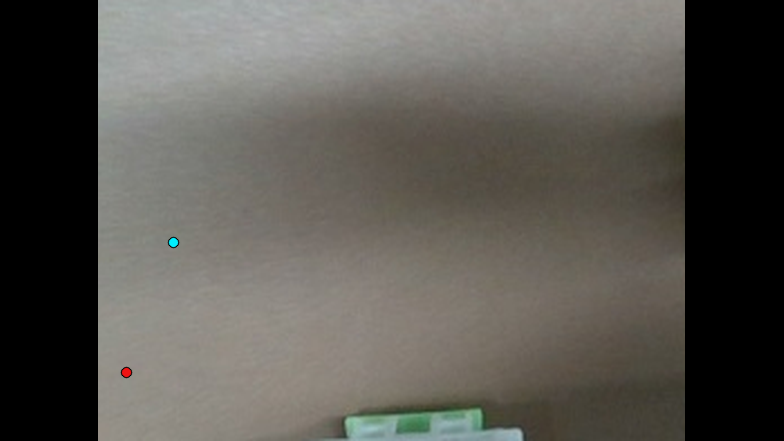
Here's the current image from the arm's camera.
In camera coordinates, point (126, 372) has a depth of 15.7 cm.
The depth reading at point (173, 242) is 15.2 cm.
